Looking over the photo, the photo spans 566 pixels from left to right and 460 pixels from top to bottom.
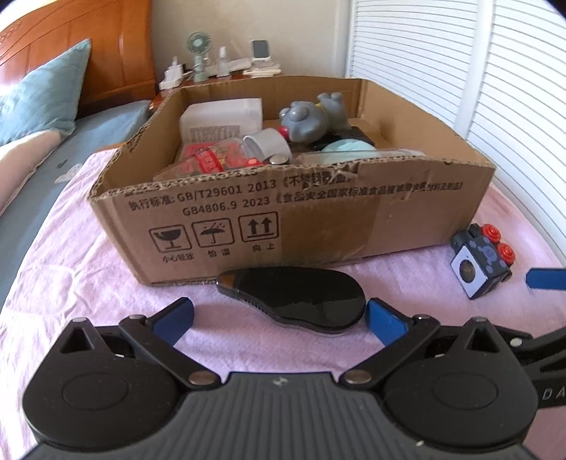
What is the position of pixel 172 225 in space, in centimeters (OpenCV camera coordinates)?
(-5.3, -0.6, 12.4)

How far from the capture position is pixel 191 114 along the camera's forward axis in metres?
0.233

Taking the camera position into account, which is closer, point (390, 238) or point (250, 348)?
point (250, 348)

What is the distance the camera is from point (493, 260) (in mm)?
138

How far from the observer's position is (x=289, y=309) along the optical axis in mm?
136

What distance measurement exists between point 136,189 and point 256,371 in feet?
0.352

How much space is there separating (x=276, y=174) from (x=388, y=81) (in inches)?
36.08

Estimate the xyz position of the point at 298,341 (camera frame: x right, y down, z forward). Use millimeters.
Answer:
(10, 56, 135)

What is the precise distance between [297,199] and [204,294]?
0.082 meters

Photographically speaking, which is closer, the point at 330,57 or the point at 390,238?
the point at 390,238

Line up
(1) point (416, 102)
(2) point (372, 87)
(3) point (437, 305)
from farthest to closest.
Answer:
(1) point (416, 102)
(2) point (372, 87)
(3) point (437, 305)

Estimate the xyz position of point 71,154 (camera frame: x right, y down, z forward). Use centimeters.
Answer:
(-55.5, -22.3, 51.1)

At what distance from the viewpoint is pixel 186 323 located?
0.129 metres

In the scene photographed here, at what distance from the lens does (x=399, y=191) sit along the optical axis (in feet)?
0.432

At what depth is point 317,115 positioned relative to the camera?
0.221 metres

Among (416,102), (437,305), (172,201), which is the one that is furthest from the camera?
(416,102)

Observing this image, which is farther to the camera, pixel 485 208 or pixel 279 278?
pixel 485 208

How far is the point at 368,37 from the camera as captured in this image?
77.7cm

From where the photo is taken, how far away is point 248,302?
14.8cm

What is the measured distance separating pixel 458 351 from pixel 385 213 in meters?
0.093

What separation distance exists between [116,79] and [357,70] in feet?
3.247

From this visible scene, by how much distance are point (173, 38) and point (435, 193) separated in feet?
3.816

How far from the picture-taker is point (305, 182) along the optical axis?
0.120 meters
